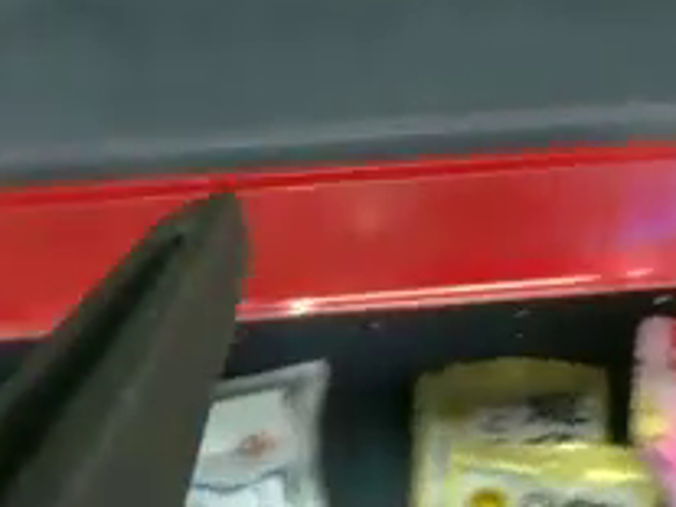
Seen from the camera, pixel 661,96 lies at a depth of 11.6 in.
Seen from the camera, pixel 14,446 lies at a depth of 3.7 in.
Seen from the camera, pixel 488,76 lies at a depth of 12.5 in.
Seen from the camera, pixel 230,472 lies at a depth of 27.9 in.
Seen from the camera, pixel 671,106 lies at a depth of 11.5 in.
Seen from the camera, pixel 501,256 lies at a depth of 11.8 in.
